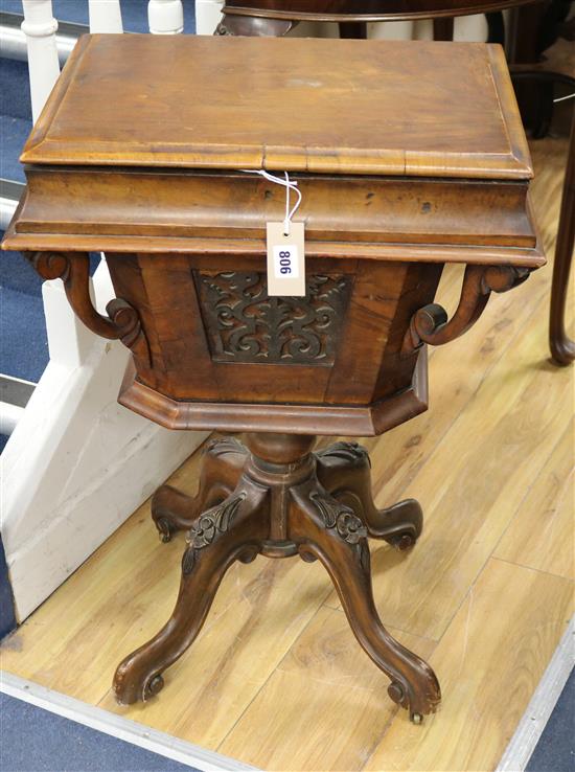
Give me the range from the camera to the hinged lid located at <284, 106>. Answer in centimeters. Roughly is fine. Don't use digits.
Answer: one hundred sixty-eight centimetres
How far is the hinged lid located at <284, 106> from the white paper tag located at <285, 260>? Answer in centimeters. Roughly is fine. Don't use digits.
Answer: sixteen centimetres
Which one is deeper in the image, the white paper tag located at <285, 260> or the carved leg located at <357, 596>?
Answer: the carved leg
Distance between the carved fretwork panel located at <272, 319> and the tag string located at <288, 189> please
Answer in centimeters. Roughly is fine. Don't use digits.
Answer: nineteen centimetres
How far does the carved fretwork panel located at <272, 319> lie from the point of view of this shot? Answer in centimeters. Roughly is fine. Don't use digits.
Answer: one hundred seventy-five centimetres
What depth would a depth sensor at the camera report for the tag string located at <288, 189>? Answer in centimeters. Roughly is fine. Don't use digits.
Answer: one hundred sixty centimetres
